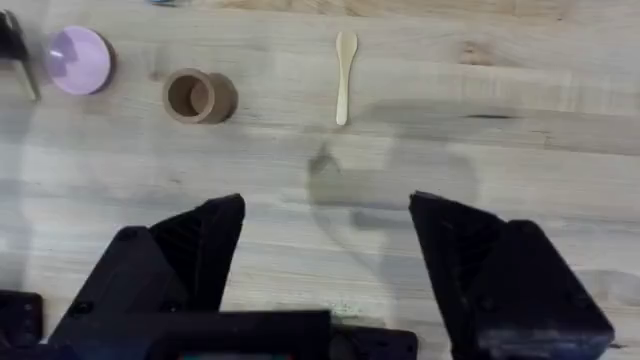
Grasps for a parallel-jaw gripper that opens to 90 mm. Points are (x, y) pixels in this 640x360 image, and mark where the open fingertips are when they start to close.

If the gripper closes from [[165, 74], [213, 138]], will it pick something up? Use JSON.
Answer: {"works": true}

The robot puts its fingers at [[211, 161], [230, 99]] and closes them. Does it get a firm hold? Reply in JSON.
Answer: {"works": false, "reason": "finger_hits_object"}

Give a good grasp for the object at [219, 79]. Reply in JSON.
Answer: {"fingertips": [[195, 133], [207, 64]]}

